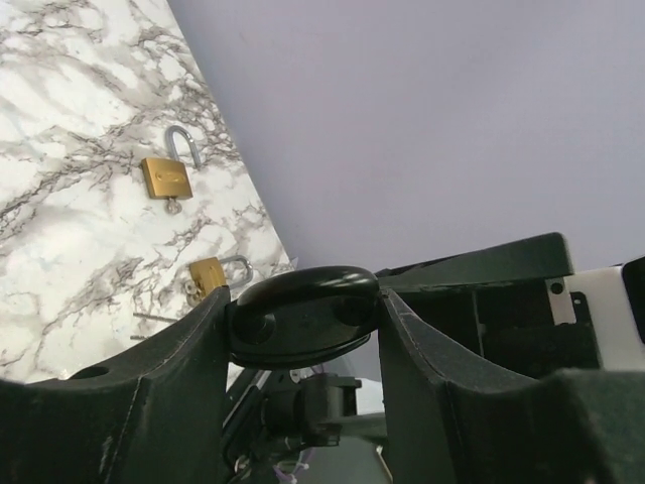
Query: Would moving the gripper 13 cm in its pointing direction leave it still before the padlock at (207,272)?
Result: Yep
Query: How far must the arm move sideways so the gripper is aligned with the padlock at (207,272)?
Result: The left/right displacement of the padlock at (207,272) relative to the tool tip is 15.2 cm to the left.
